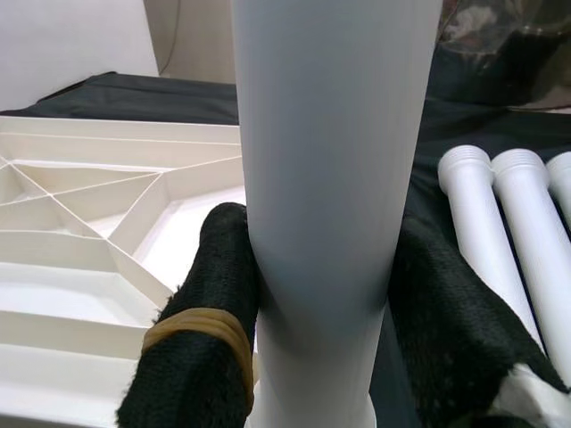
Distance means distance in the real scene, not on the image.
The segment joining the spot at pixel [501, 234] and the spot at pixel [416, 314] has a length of 22.3 cm.
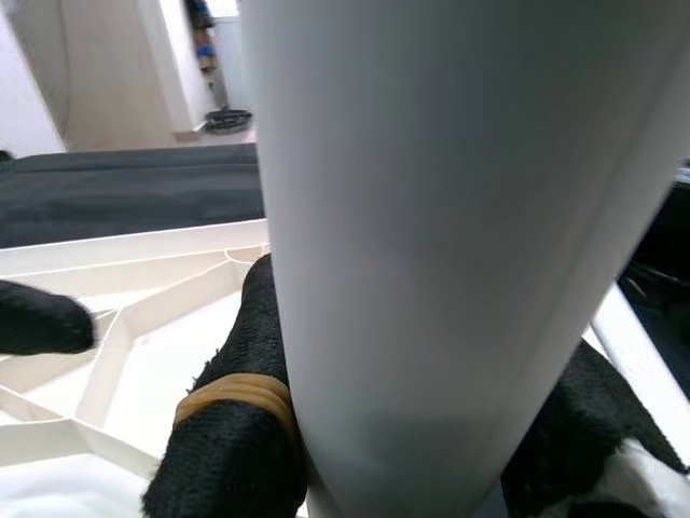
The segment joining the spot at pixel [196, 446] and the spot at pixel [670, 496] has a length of 6.3 cm.
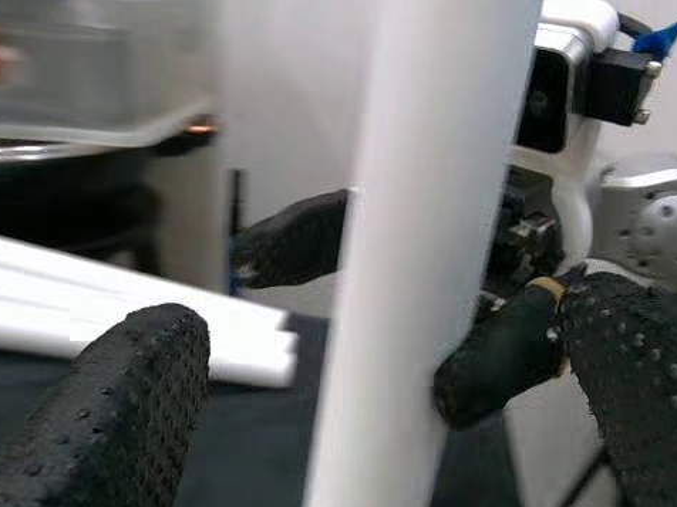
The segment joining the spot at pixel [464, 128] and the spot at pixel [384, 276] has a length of 4.0 cm.
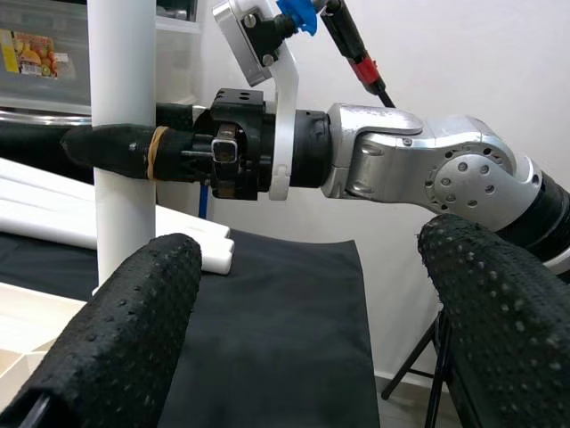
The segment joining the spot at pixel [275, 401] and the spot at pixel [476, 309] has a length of 24.4 cm.
